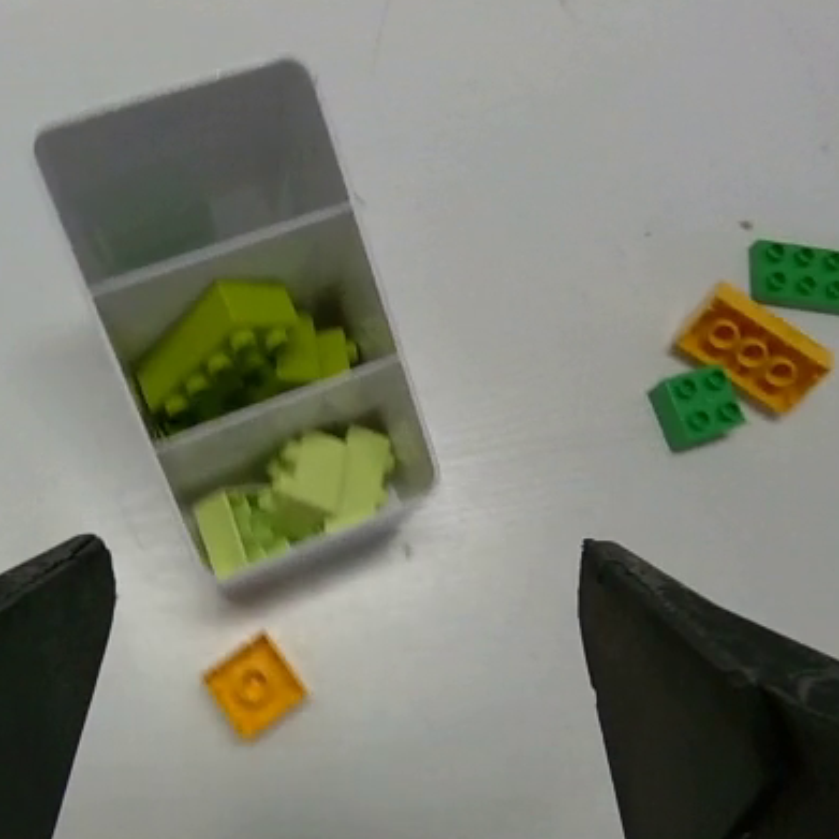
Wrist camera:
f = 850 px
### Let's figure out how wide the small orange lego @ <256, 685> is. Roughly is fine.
approx. 3 centimeters

